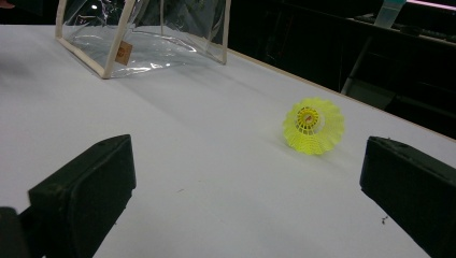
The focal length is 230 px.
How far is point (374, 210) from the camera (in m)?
0.213
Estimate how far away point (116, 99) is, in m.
0.297
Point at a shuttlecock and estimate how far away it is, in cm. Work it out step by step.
Pixel: (314, 127)
Edge pixels: (283, 125), (343, 125)
Size in pixels = 343 − 283 = 60 px
True size ≈ 6.5 cm
Depth = focal length × true size / size in pixels = 230 × 6.5 / 60 = 24.9 cm
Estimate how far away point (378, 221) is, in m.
0.201
